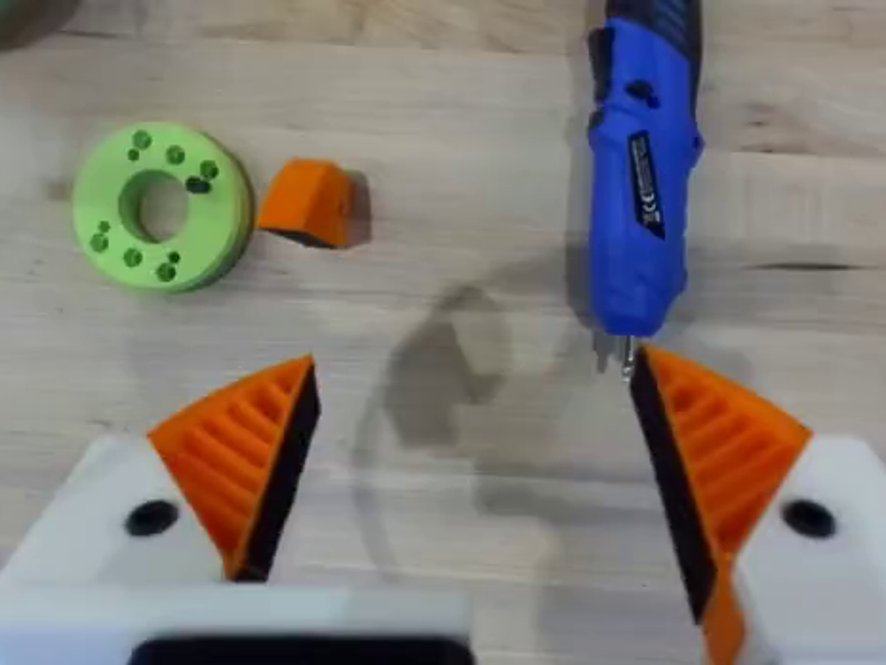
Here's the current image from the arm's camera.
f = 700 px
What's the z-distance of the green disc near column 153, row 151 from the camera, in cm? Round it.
Around 36 cm

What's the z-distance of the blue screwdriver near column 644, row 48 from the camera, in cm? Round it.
Around 33 cm

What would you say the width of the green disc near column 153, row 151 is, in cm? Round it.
Around 9 cm

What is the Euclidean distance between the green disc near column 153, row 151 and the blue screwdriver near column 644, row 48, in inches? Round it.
Around 10 in

